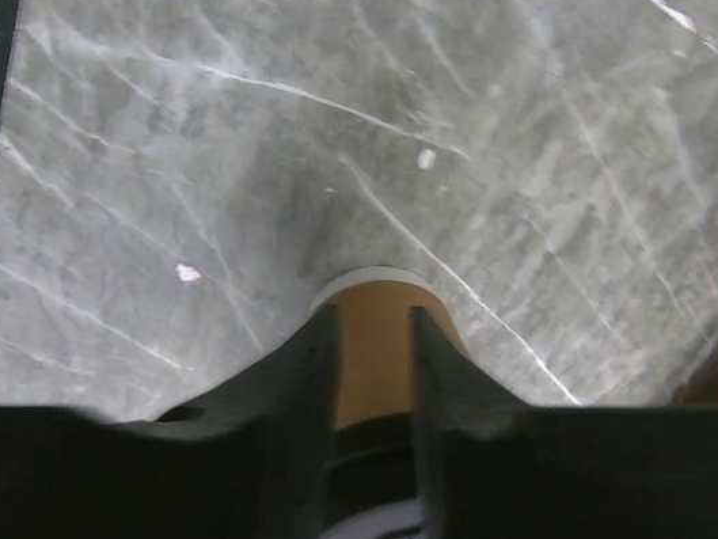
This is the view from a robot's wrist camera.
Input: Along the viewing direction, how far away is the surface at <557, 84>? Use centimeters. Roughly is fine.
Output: Roughly 18 cm.
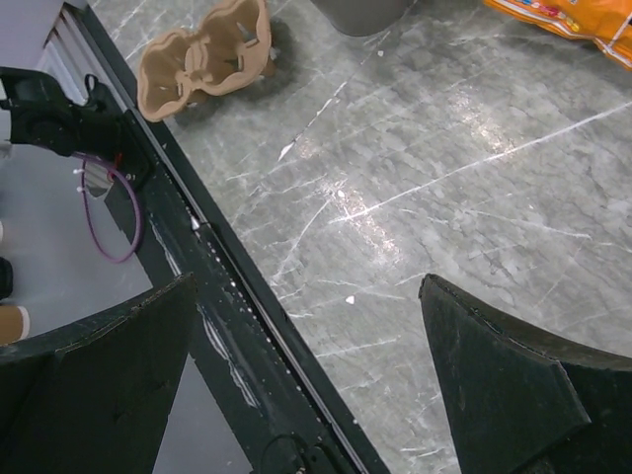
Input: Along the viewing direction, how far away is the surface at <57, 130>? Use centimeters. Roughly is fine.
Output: Roughly 48 cm.
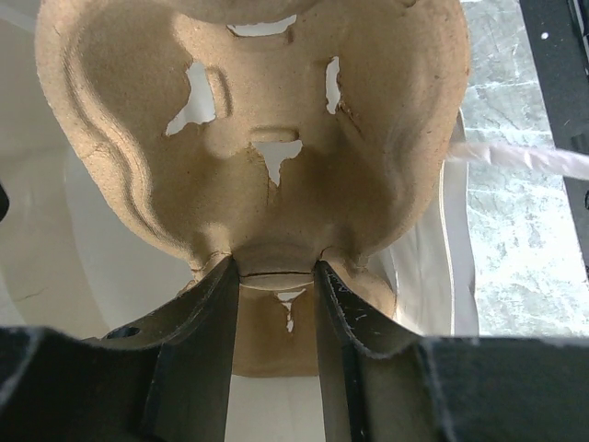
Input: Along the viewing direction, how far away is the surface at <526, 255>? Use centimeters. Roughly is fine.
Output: Roughly 30 cm.
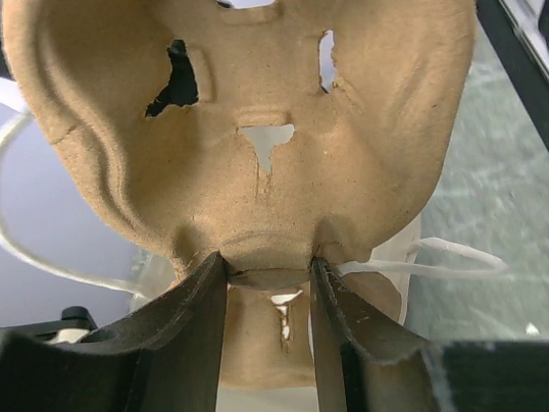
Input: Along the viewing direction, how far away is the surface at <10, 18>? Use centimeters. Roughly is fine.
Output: Roughly 8 cm.
